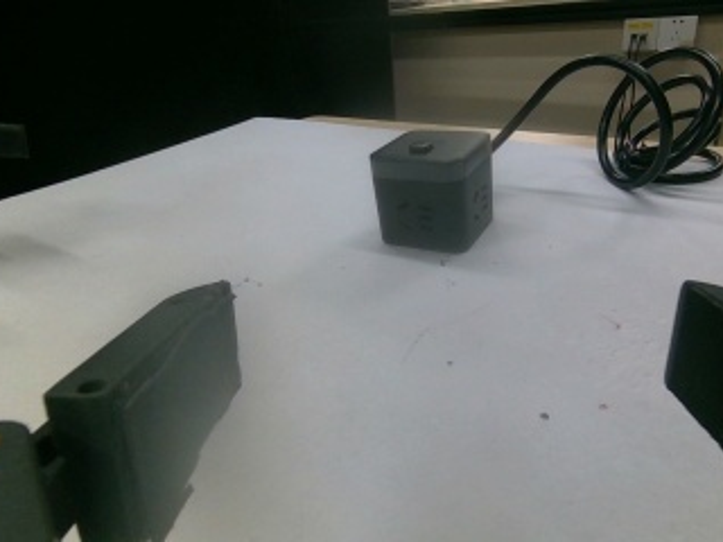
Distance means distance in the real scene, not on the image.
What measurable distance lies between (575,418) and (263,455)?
115 mm

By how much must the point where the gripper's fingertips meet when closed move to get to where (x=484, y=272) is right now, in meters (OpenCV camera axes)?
(0.048, -0.006, 0.154)

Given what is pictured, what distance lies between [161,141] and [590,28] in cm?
113.8

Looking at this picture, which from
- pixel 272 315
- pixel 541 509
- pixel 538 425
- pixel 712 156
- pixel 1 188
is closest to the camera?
pixel 541 509

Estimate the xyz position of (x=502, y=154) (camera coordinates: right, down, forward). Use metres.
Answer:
(0.125, -0.103, 0.424)

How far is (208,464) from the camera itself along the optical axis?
7.32 inches

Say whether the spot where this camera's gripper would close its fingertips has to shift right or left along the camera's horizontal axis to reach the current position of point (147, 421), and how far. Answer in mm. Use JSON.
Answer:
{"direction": "left", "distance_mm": 48}

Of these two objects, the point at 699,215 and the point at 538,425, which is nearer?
the point at 538,425

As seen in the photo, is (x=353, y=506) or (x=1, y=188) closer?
(x=353, y=506)

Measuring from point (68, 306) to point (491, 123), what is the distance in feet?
4.914

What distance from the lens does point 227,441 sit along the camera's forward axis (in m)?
0.193

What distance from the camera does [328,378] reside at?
21.5cm

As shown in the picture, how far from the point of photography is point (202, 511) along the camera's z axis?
16.9cm

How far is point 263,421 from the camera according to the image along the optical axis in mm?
199

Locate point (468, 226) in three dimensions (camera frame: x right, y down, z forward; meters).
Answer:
(0.063, -0.026, 0.283)

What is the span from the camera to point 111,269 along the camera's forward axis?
13.64 inches

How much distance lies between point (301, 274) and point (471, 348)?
12.2cm

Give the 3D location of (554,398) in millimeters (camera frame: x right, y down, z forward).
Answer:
(74, 49, 181)

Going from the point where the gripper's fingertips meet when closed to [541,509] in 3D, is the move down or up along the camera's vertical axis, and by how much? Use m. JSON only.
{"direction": "down", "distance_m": 0.067}

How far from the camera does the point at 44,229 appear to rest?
0.438 metres

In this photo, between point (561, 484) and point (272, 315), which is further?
point (272, 315)

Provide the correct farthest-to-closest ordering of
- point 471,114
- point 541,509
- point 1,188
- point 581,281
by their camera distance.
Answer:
point 471,114
point 1,188
point 581,281
point 541,509

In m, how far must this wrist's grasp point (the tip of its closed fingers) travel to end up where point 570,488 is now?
0.087

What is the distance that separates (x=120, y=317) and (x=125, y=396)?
0.249m

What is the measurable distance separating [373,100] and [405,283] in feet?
3.721

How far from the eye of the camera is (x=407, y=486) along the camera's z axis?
6.36 inches

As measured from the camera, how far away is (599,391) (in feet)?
0.589
